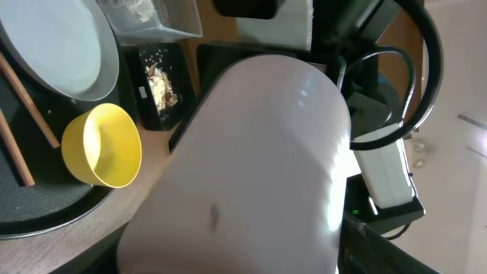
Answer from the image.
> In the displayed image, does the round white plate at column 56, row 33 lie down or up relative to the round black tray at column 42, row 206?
Up
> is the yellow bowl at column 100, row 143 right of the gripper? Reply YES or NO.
NO
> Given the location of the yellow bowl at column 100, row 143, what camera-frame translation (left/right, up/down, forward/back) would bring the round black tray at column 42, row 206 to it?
1 centimeter right, 7 centimeters up and 10 centimeters forward
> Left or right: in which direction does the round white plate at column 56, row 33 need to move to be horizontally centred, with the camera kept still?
Right
